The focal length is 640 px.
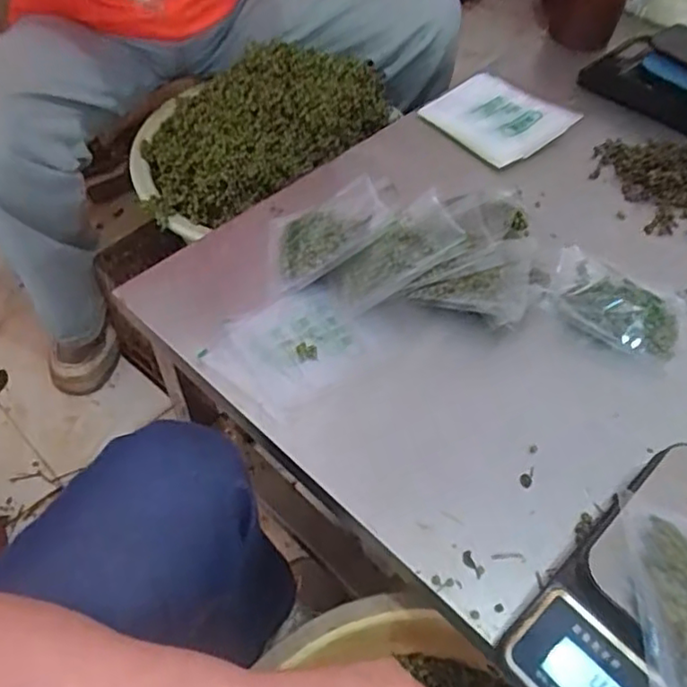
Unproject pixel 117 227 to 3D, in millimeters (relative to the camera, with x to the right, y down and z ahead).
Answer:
(-506, -259, 1433)

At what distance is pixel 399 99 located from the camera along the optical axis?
1.033 m

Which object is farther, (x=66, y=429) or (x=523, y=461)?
(x=66, y=429)

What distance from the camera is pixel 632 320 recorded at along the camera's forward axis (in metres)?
0.585

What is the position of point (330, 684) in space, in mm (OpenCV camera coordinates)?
(-7, 189, 355)

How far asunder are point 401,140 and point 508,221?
229mm

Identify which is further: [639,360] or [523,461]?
[639,360]

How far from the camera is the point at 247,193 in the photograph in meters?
0.779

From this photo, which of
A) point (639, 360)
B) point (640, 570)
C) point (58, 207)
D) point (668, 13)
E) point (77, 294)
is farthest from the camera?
point (668, 13)

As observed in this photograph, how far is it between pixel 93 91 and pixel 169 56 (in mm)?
177

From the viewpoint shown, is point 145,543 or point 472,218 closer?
point 145,543

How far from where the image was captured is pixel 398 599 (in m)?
0.516

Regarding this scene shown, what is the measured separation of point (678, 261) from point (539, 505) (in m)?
0.347

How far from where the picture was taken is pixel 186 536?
42.4 cm

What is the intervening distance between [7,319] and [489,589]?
1018mm

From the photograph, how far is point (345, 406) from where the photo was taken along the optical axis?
1.774 feet

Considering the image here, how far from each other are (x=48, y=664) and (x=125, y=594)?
9.1 centimetres

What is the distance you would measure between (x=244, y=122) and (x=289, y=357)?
0.358 m

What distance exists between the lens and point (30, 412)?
1.059 meters

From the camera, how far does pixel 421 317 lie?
1.959ft

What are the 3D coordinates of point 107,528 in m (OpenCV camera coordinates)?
(-0.153, 0.120, 0.416)

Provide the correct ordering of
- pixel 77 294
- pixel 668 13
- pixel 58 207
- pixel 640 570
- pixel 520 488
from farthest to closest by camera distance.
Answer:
pixel 668 13
pixel 77 294
pixel 58 207
pixel 520 488
pixel 640 570

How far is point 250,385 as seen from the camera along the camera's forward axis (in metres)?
0.547
